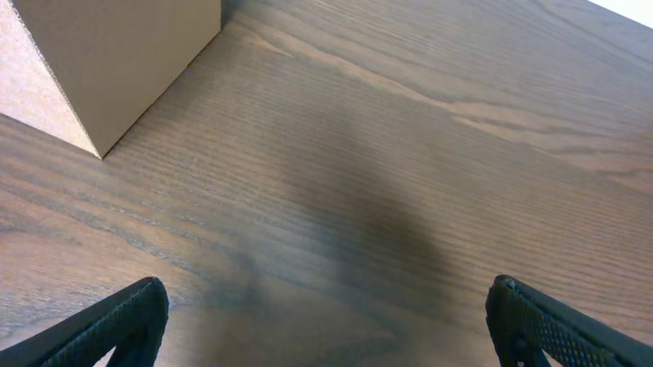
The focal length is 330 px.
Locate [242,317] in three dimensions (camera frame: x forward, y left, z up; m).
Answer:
(0.162, 0.040, -0.067)

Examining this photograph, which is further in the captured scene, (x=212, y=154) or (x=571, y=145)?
(x=571, y=145)

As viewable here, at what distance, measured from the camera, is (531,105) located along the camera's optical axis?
31.4 cm

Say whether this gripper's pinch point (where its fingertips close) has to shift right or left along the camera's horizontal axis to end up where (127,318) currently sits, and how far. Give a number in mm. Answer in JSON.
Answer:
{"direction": "left", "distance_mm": 48}

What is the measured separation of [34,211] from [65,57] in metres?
0.078

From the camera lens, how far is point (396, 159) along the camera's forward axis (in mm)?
237

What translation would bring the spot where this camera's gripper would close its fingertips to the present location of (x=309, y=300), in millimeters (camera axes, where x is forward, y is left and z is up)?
(80, 7, -28)

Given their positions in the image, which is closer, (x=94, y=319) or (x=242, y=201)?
(x=94, y=319)

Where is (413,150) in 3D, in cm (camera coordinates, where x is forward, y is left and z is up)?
(24.6, -6.7, 2.4)

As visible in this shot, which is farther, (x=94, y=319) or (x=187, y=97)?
(x=187, y=97)

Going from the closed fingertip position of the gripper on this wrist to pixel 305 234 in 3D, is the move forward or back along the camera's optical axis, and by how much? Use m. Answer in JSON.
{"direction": "forward", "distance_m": 0.097}

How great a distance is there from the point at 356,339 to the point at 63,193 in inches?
6.63

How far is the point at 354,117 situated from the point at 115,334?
20.2 cm

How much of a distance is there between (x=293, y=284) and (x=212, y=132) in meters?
0.106

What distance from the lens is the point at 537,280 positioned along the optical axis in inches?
8.62

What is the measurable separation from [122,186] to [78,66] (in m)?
0.062

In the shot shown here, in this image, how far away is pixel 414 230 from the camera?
0.212 m

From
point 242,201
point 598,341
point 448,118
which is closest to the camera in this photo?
point 598,341

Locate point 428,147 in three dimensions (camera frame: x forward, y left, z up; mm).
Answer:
(251, -79, 26)

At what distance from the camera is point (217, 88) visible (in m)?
0.225

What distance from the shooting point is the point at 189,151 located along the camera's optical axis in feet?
0.648

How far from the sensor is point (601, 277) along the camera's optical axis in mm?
235

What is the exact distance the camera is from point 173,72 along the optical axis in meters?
0.214

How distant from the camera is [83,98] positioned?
0.153 m

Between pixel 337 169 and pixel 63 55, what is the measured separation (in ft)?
0.492

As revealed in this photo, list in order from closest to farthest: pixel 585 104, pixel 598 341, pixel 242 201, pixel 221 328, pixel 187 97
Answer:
pixel 598 341
pixel 221 328
pixel 242 201
pixel 187 97
pixel 585 104

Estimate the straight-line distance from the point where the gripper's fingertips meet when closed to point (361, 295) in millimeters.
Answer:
95
